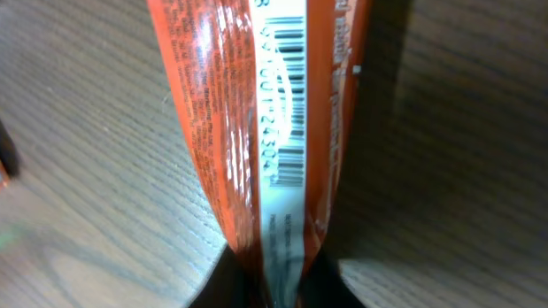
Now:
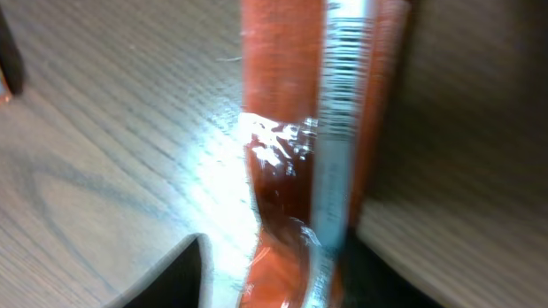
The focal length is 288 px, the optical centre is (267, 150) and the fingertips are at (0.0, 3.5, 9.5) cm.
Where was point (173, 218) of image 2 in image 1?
[173, 295]
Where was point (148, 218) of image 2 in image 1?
[150, 293]
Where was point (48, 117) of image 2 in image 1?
[45, 196]
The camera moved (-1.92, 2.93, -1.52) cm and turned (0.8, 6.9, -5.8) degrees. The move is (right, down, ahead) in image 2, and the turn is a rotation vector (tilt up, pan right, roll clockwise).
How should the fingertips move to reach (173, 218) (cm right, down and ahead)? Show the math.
In image 1: (173, 295)
Lens distortion: small
Without the rotation = (173, 295) rotated by (-0.8, -6.9, 5.8) degrees = (116, 295)
Shift in y = 295 - 218 = 77 px
Pixels from centre = 295 - 150 = 145 px
Depth = (focal length × move down - pixels from centre × move ahead) / shift = (288 × 2.93 - 145 × (-1.52)) / 77 = (843.84 - (-220.4)) / 77 = 1064.24 / 77 = 13.8 cm
Right of the camera = (x - centre x) × depth / focal length = (173 - 267) × 13.8 / 288 = -4.5 cm
Down from the camera = (y - centre y) × depth / focal length = (218 - 150) × 13.8 / 288 = 3.3 cm
From the fingertips = (right, down, depth) - fingertips = (-4.5, 3.3, 13.8) - (0.0, 3.5, 9.5) = (-4.5, -0.2, 4.3) cm
Between the fingers? no
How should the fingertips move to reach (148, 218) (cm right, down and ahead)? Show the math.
In image 1: (150, 293)
Lens distortion: small
Without the rotation = (150, 293) rotated by (-0.8, -6.9, 5.8) degrees = (91, 292)
Shift in y = 292 - 218 = 74 px
Pixels from centre = 292 - 150 = 142 px
Depth = (focal length × move down - pixels from centre × move ahead) / shift = (288 × 2.93 - 142 × (-1.52)) / 74 = (843.84 - (-215.84)) / 74 = 1059.68 / 74 = 14.3 cm
Right of the camera = (x - centre x) × depth / focal length = (148 - 267) × 14.3 / 288 = -5.9 cm
Down from the camera = (y - centre y) × depth / focal length = (218 - 150) × 14.3 / 288 = 3.4 cm
From the fingertips = (right, down, depth) - fingertips = (-5.9, 3.4, 14.3) - (0.0, 3.5, 9.5) = (-5.9, -0.1, 4.8) cm
Between the fingers? no
